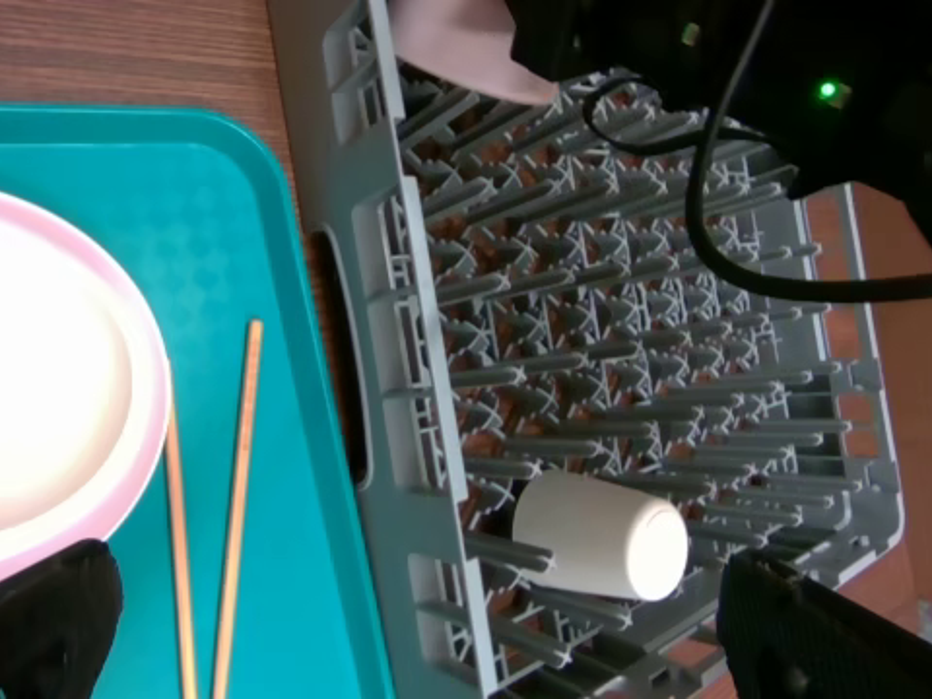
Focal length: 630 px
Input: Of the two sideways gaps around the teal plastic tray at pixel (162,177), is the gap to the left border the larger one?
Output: no
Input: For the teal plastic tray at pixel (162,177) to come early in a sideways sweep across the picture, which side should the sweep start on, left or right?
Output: left
